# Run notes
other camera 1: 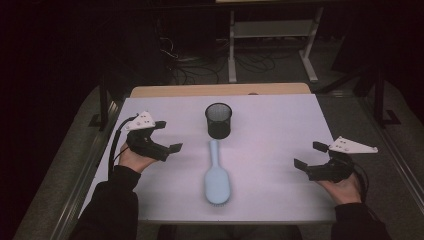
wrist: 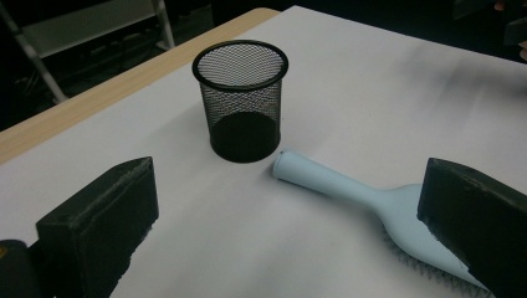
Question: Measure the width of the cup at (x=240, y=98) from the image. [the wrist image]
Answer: 75mm

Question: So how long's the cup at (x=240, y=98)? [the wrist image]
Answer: 126mm

